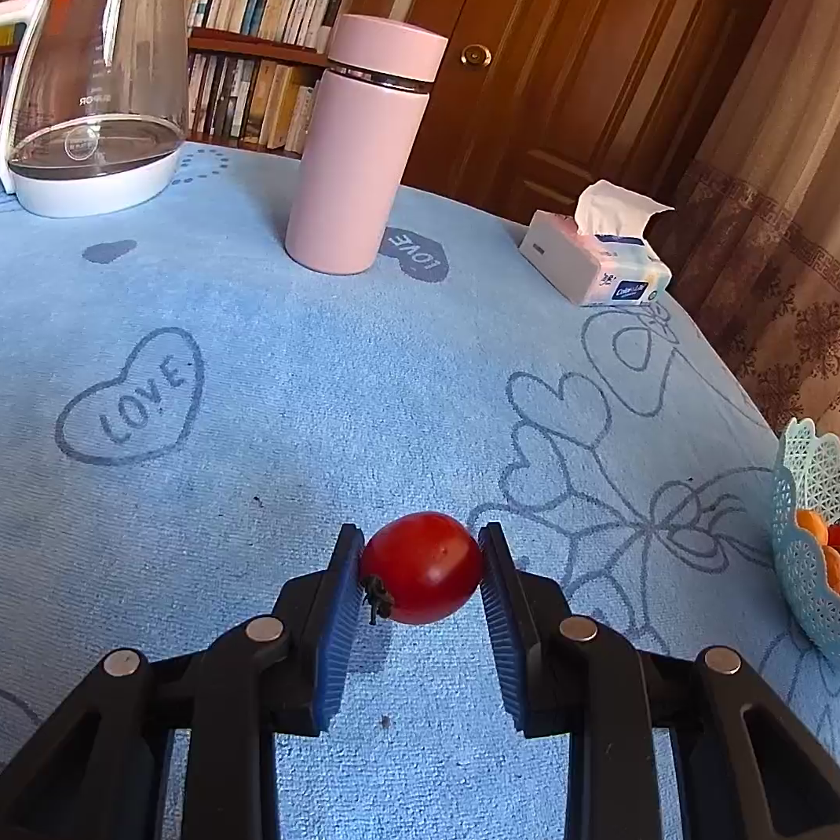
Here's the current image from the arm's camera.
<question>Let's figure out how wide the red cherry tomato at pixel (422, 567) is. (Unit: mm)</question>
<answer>29 mm</answer>
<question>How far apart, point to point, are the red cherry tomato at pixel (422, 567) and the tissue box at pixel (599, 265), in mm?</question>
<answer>It comes to 332 mm.</answer>
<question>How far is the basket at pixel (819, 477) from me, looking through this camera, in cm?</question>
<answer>Its depth is about 29 cm.</answer>
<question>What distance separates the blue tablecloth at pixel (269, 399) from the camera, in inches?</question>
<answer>I'd say 8 in.</answer>
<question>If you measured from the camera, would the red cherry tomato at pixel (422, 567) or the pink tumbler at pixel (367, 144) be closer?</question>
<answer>It looks like the red cherry tomato is nearer.</answer>
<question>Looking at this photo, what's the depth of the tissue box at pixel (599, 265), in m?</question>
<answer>About 0.36 m from the camera.</answer>
